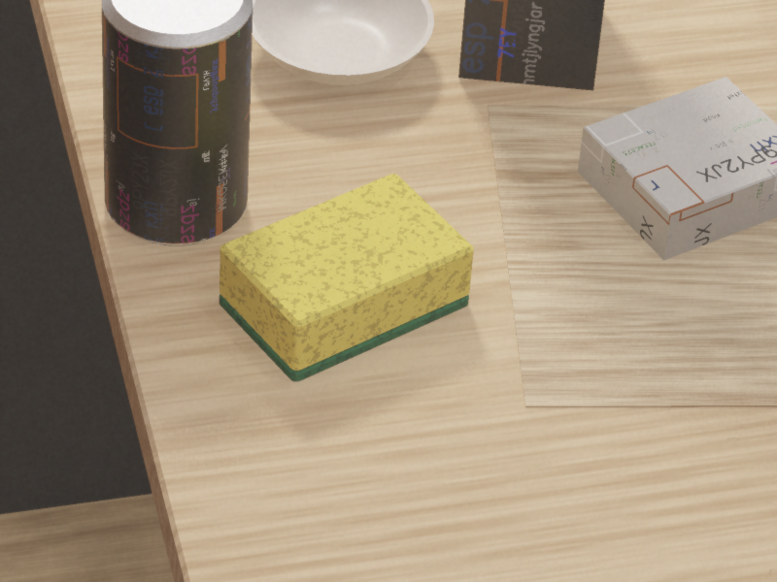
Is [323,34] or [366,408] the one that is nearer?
[366,408]

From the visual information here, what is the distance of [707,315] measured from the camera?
4.422 feet

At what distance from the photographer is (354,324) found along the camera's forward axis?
130.2 centimetres

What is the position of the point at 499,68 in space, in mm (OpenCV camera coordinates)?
(54, -109, 1460)

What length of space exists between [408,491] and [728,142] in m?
0.254

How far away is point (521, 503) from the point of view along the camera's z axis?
1257 mm

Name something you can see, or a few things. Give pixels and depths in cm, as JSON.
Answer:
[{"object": "can", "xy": [176, 116], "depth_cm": 130.9}, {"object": "bowl", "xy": [342, 36], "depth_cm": 148.0}]

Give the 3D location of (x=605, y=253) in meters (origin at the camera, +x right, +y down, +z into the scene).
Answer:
(0.100, -0.017, 1.375)

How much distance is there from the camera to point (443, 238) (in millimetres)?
1324

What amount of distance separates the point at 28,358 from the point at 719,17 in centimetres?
73.2

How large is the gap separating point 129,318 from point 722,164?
28.3 centimetres

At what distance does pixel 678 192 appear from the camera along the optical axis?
1366 mm

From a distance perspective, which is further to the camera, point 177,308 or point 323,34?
point 323,34

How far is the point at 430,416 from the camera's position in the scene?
50.89 inches

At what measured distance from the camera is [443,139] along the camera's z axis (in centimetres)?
143.2

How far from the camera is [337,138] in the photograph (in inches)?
56.22

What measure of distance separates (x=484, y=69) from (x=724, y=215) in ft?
0.511
